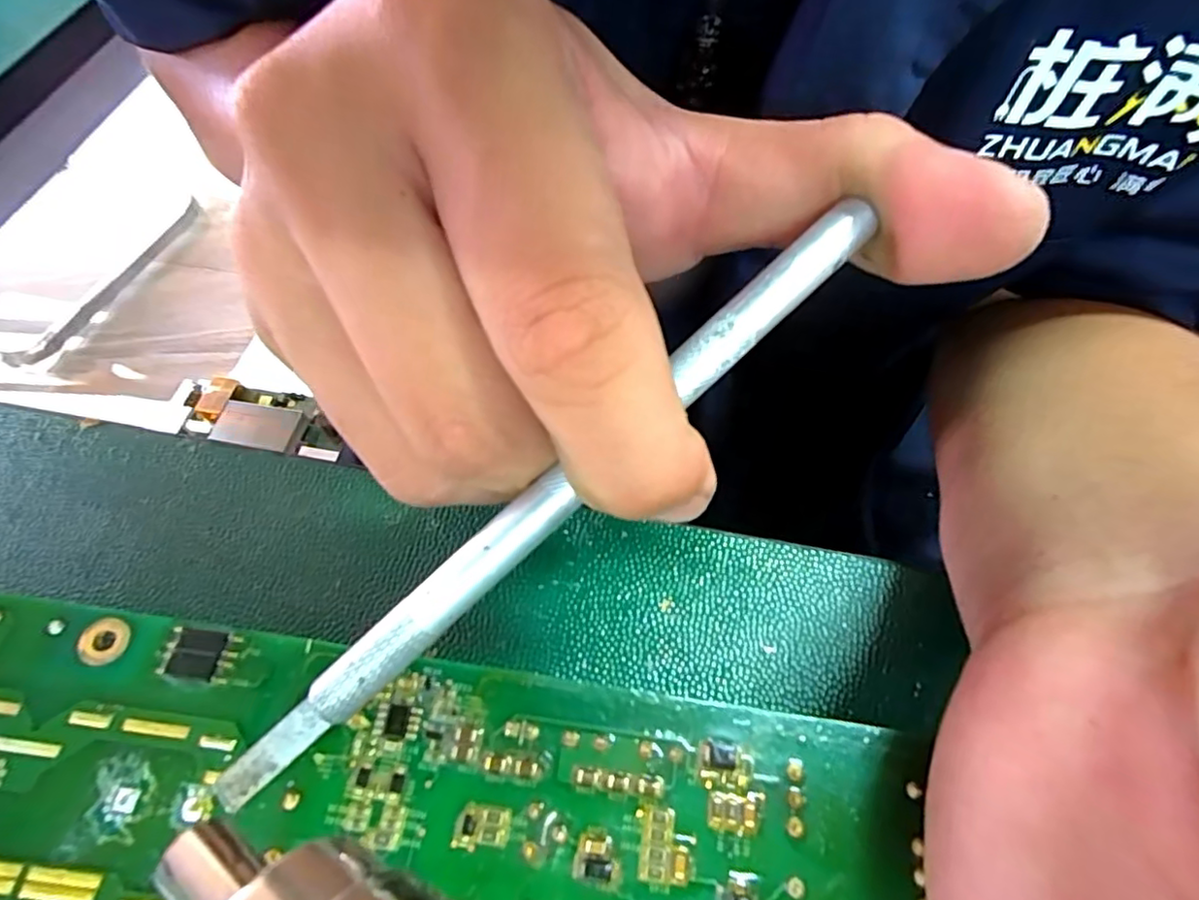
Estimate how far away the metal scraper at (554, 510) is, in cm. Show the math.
Opposite edges: (216, 806), (871, 206)
Real size ≈ 13.7 cm
Size in the image = √((871 − 216)² + (806 − 206)²) = 888 px
Focal length ≈ 600 px
Distance = focal length × real size ÷ size in the image = 600 × 13.7 ÷ 888 = 9.3 cm
